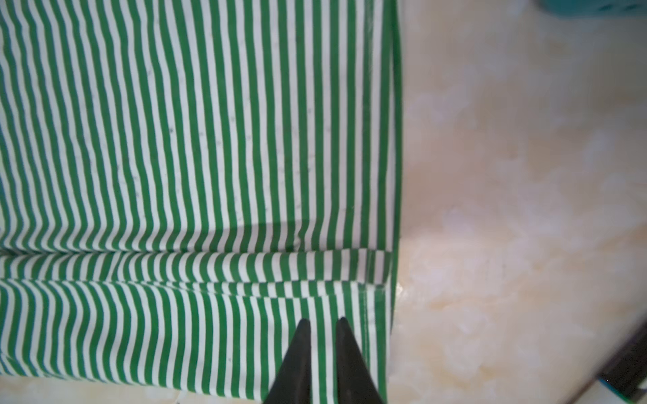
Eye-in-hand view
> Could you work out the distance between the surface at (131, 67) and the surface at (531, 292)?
27.3 centimetres.
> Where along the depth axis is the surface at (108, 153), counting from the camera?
14.2 centimetres.
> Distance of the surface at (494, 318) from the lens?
14.4 centimetres.
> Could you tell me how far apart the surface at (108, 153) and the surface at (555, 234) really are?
27.5 centimetres.
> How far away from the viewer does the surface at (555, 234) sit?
13.3 centimetres.
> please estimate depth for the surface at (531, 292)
13.9 centimetres.
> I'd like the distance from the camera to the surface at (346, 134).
13.2 centimetres.
